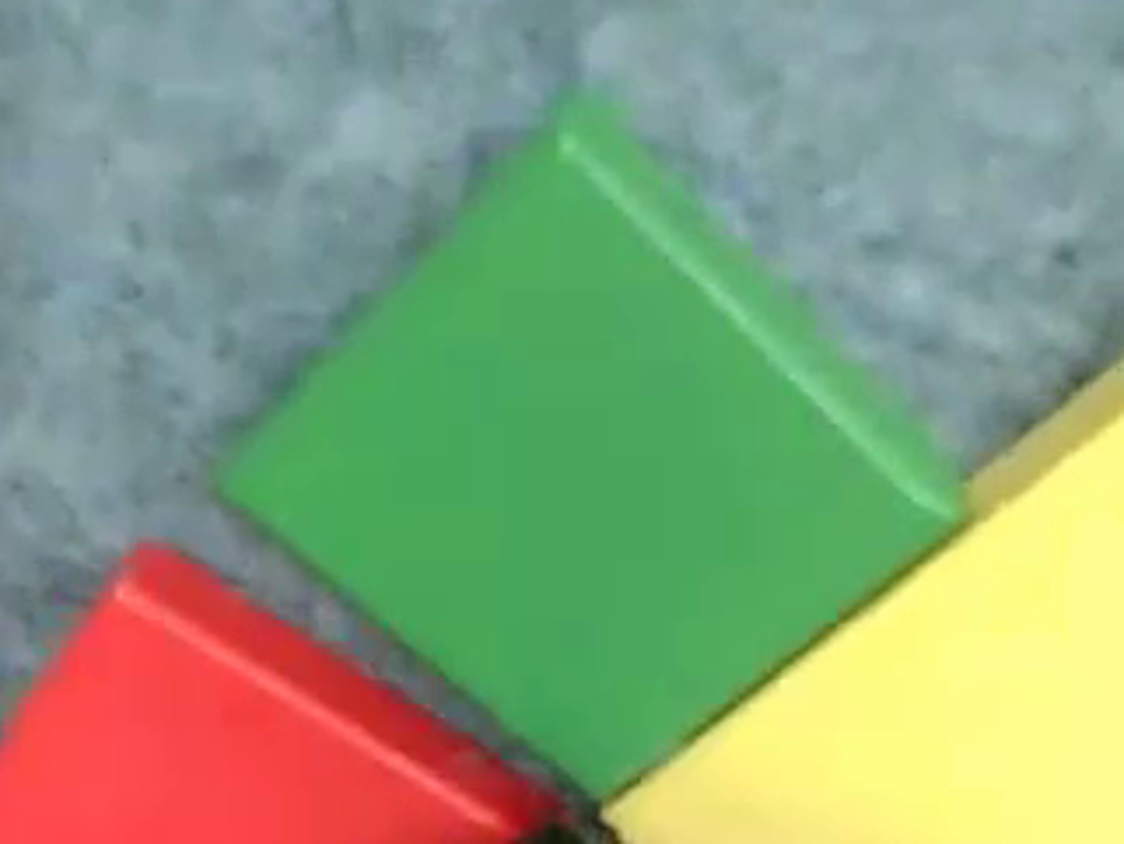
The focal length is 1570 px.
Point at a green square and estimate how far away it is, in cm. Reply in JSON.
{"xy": [583, 443], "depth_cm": 9.8}
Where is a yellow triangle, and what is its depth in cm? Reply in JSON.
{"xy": [1090, 779], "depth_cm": 10.9}
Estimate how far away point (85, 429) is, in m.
0.111
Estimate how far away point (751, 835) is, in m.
0.114
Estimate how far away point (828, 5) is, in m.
0.095
